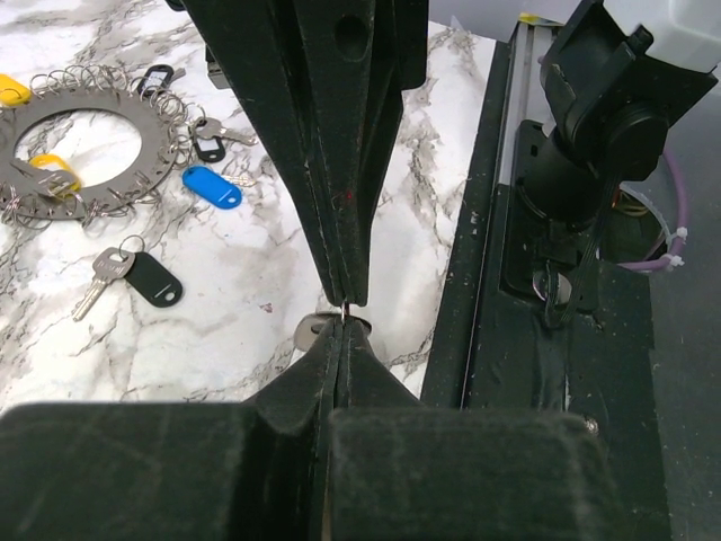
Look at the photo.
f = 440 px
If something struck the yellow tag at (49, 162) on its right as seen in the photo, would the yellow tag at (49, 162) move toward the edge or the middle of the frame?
The edge
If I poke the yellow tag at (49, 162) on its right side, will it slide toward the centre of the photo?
No
